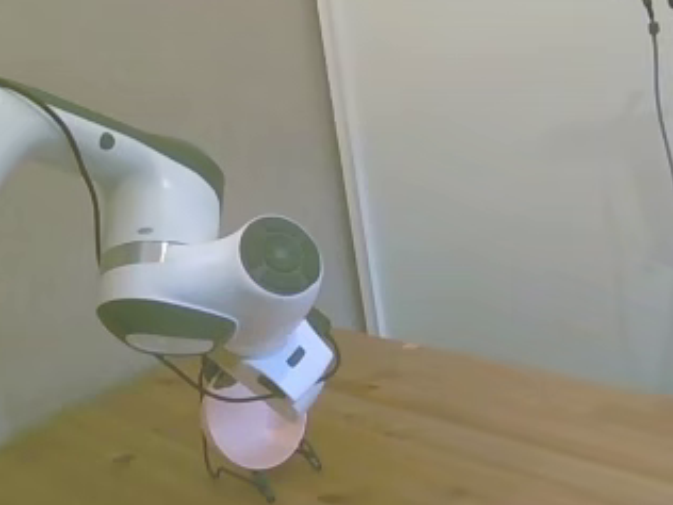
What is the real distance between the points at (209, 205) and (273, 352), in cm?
14.7
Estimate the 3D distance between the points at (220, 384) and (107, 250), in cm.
28.9
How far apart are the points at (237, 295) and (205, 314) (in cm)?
3.3
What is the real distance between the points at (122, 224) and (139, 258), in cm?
3.9
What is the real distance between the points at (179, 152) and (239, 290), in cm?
13.9
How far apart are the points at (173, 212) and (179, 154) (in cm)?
5.4
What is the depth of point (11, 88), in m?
0.583
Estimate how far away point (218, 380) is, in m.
0.912
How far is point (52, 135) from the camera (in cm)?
60.7
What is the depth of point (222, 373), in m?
0.891
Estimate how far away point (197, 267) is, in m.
0.651
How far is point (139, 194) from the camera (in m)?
0.683
